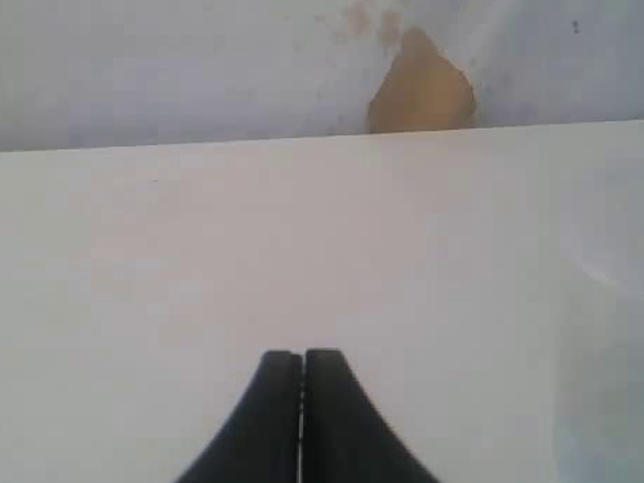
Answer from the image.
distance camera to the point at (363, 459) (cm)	8.2
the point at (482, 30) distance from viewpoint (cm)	65.2
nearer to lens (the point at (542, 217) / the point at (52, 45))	point at (542, 217)
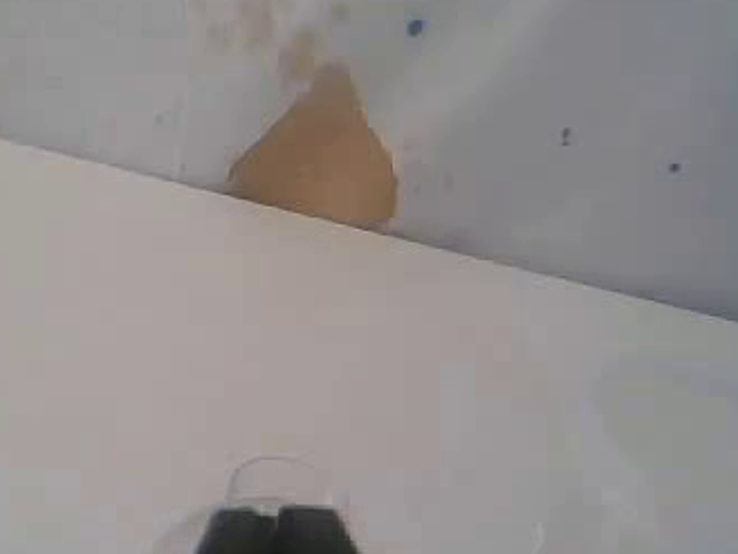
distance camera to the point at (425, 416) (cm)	53.2
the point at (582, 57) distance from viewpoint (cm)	66.6
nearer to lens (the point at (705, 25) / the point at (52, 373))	point at (52, 373)
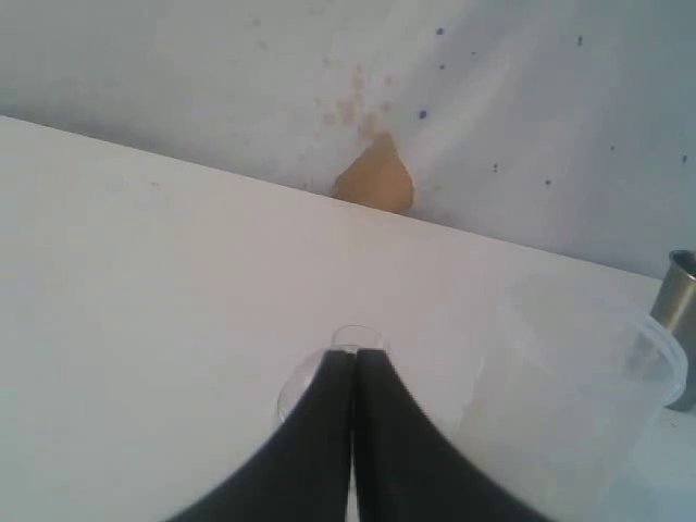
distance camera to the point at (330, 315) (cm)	47.1
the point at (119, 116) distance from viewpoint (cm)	70.9
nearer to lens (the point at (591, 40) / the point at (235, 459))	point at (235, 459)
